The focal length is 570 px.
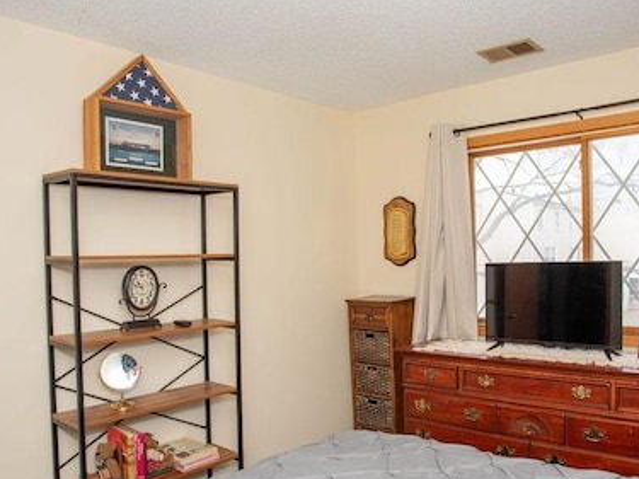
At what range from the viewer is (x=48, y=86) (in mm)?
2775

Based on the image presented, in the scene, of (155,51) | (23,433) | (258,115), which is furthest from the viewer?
(258,115)

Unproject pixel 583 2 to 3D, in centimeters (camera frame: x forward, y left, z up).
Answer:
(244, -115, 102)

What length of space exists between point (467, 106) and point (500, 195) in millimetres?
617

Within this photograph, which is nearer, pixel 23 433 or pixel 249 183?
pixel 23 433

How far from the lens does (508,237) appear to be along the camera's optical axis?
3.60 metres

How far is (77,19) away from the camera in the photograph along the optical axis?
2678mm

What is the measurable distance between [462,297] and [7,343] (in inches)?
98.2

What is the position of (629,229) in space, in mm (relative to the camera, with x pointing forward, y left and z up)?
(3082, -1758, 58)

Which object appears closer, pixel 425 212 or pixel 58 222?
pixel 58 222

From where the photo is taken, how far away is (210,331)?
10.8 ft

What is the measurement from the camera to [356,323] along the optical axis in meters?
3.84

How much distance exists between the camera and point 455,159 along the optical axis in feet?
12.0

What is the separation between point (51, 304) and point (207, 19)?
147 cm

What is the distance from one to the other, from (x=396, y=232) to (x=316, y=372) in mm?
1135

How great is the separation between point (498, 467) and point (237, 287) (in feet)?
5.33

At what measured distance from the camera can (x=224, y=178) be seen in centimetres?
345

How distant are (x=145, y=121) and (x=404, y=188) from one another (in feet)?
6.09

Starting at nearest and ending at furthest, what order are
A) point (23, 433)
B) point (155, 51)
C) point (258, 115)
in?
1. point (23, 433)
2. point (155, 51)
3. point (258, 115)

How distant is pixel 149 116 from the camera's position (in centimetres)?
291

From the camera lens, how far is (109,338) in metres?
2.58

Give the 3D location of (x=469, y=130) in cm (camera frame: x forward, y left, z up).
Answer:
(364, -97, 70)
